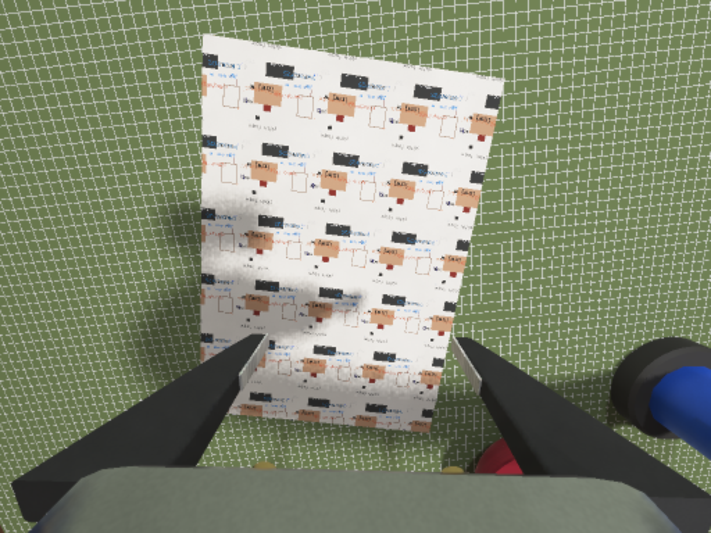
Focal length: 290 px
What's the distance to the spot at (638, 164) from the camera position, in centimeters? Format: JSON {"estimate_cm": 22.0}
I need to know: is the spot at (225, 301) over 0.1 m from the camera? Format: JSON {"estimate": true}
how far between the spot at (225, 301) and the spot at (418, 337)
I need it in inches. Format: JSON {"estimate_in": 6.5}
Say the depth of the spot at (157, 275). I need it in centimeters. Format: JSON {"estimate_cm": 23.4}
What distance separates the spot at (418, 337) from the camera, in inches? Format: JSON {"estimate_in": 9.8}
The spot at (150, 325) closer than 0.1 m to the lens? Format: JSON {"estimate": false}
